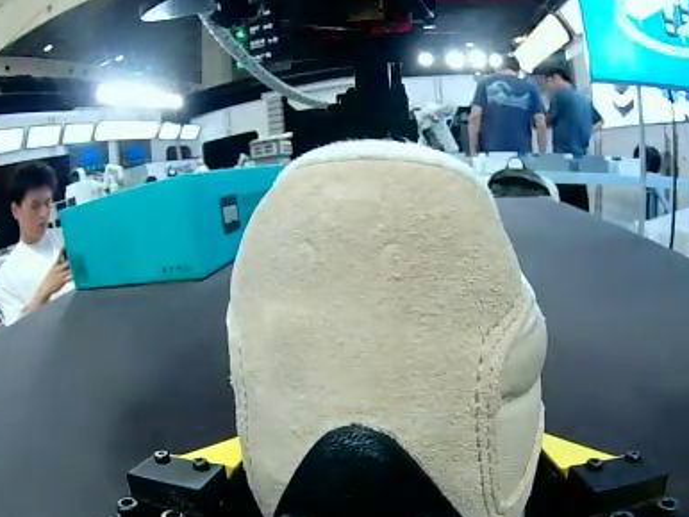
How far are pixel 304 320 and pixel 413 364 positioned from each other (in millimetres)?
24

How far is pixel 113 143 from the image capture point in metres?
5.047

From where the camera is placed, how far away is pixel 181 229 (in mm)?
466

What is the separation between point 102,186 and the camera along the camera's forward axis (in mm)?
4853

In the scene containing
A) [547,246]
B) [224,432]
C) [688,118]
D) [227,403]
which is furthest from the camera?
[688,118]

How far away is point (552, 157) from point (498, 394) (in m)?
2.307

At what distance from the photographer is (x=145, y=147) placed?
5.618 meters

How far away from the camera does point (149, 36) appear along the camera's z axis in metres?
4.944

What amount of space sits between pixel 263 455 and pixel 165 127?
23.459 feet

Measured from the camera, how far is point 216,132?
21.335ft

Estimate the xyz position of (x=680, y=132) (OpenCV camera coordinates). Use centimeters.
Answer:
(287.5, -123.0, 220.1)

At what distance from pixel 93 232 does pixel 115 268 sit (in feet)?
0.229

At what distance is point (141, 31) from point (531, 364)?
702.4cm

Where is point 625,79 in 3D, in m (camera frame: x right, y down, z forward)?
(0.988, -0.701, 0.986)

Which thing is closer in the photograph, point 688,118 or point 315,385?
point 315,385

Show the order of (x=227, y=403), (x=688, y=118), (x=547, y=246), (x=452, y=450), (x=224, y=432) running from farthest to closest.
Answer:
(x=688, y=118)
(x=547, y=246)
(x=227, y=403)
(x=224, y=432)
(x=452, y=450)

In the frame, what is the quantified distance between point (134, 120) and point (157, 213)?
650.3 cm

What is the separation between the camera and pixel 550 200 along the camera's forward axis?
87.9 cm

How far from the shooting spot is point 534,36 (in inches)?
171.27

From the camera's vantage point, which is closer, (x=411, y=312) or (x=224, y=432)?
(x=411, y=312)

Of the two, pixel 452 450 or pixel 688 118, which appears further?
pixel 688 118

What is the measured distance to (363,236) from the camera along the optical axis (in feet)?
0.245

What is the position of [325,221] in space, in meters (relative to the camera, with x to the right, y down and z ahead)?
(-0.004, -0.007, 0.077)
